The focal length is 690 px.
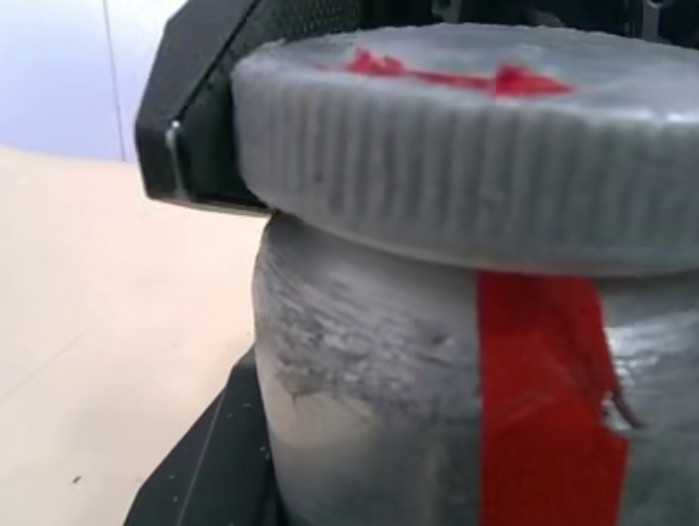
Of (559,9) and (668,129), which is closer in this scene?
(668,129)

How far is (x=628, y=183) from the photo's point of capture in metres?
0.053

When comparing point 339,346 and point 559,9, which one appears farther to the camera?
point 559,9

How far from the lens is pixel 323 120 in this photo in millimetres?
58

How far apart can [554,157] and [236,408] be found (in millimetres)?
41

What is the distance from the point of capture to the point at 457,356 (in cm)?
5.5

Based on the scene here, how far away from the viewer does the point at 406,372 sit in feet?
0.182

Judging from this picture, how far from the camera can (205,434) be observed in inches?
2.74

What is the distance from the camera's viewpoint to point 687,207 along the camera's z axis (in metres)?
0.053

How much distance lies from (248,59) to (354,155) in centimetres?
1.5

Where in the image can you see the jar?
(516, 473)

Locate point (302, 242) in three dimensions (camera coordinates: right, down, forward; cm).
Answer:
(-0.4, -0.2, 6.1)

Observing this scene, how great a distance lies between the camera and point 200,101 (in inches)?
2.46

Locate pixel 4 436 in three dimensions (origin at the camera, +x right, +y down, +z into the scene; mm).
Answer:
(-182, 92, 370)

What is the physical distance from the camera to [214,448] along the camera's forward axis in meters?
0.068
